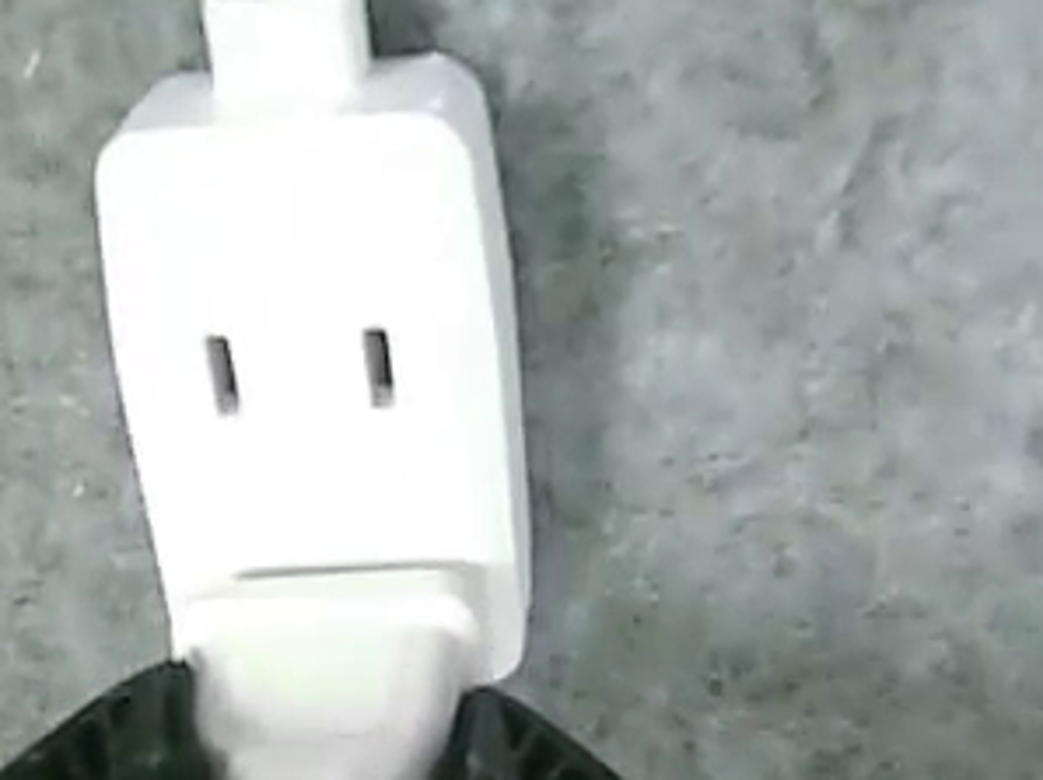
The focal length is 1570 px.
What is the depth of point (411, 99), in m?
0.10
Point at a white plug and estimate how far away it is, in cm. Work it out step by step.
Location: (306, 271)
Edges: (151, 537), (522, 489)
Size in pixels = sqrt((522 - 151)^2 + (537 - 489)^2) = 374 px
Real size ≈ 2.8 cm
Depth = focal length * real size / size in pixels = 1570 * 2.8 / 374 = 11.8 cm
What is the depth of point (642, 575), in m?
0.14
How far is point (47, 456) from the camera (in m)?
0.15
